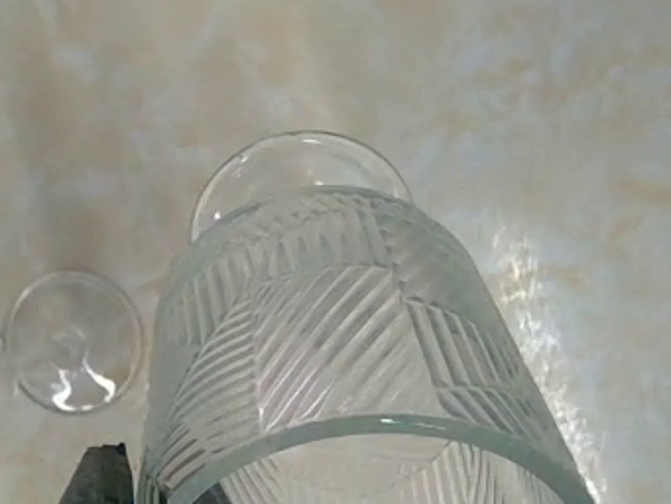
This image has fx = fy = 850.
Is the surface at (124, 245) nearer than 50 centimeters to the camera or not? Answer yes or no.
yes
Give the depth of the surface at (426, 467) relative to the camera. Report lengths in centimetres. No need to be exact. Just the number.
15
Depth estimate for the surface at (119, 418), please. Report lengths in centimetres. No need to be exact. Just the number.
39
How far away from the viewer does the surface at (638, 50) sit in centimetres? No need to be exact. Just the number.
39
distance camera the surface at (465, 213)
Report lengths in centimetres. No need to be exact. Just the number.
39
